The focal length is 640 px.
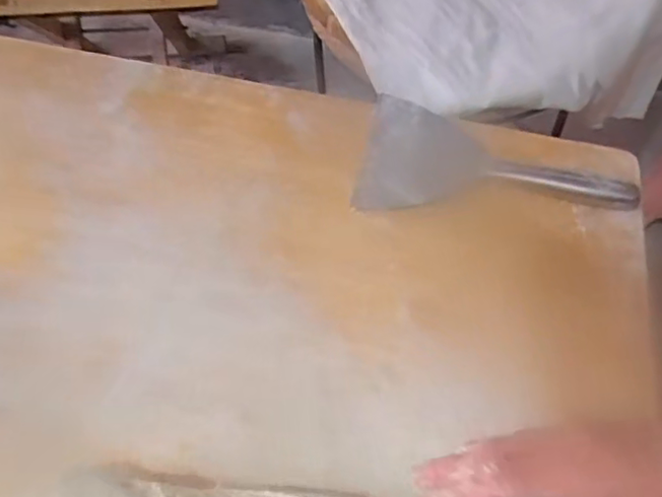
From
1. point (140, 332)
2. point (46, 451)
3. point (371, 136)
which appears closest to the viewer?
point (46, 451)

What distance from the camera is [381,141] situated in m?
0.543

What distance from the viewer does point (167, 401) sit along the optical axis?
42.5cm

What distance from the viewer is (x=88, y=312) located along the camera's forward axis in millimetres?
435

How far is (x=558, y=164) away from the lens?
21.08 inches

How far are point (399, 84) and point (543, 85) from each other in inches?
5.72

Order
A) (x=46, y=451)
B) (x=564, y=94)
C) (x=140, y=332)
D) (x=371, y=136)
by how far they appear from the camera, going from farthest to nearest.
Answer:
(x=564, y=94), (x=371, y=136), (x=140, y=332), (x=46, y=451)

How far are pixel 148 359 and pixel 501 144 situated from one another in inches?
13.24

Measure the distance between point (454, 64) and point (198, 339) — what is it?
0.393 meters

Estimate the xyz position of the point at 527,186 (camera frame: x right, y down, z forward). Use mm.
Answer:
(163, -52, 530)

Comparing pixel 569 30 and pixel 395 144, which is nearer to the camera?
pixel 395 144

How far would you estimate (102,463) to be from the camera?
1.297 feet

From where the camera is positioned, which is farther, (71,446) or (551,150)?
(551,150)

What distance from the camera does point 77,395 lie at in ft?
1.345

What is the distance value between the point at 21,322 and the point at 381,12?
1.535 feet

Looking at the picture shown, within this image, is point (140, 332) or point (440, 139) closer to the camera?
point (140, 332)

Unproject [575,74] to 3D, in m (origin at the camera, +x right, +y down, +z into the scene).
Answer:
(0.251, -0.179, 0.654)

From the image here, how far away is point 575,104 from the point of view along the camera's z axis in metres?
0.669

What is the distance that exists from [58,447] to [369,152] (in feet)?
1.048

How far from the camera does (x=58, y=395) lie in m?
0.408

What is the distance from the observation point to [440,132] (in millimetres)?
548

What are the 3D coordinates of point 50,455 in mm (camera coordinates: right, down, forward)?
(-170, 126, 391)

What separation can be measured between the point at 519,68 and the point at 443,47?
81 mm
